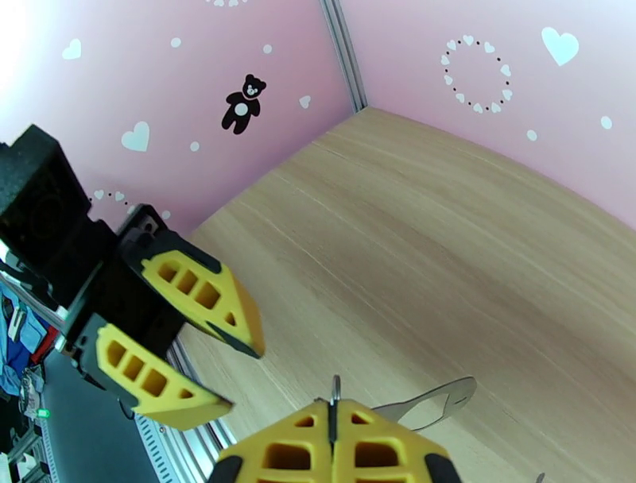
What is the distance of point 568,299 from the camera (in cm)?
38.4

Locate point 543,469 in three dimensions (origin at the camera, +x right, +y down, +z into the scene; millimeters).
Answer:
(250, 257, 259)

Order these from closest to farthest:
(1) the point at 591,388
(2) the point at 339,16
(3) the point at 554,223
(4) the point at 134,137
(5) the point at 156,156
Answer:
(1) the point at 591,388 → (3) the point at 554,223 → (4) the point at 134,137 → (5) the point at 156,156 → (2) the point at 339,16

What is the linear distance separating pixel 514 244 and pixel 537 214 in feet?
0.282

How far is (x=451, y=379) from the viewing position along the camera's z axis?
377mm

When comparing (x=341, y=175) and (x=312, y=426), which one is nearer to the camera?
(x=312, y=426)

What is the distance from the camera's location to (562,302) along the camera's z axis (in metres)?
0.385

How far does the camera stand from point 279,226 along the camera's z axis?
2.086ft

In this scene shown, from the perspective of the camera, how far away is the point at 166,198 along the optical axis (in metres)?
0.696

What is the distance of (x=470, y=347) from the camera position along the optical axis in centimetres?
39.5

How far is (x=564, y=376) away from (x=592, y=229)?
274 mm

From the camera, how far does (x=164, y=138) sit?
629 mm

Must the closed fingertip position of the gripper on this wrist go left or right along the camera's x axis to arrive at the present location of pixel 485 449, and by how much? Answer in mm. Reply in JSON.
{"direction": "right", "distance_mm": 178}

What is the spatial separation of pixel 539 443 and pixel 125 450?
2.034 feet

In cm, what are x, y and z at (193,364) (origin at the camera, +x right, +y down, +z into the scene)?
(-22.3, 18.3, 48.8)

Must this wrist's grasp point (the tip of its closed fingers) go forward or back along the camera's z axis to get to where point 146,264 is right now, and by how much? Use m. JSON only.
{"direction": "forward", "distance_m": 0.049}

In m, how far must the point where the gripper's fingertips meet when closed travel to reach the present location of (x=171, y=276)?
0.102

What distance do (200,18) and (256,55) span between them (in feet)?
0.559

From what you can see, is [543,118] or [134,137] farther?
[134,137]

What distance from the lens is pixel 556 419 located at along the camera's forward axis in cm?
29.4

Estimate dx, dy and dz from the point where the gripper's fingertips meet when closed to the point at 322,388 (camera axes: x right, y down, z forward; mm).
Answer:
(-13, 130, 326)

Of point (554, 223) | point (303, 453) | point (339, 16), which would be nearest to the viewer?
point (303, 453)

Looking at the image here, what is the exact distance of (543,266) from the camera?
430mm

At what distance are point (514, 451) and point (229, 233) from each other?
24.75 inches

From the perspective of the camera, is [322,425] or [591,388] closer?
[322,425]

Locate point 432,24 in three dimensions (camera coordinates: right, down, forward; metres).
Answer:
(0.206, -0.462, 0.533)

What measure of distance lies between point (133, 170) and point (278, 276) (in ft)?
1.335
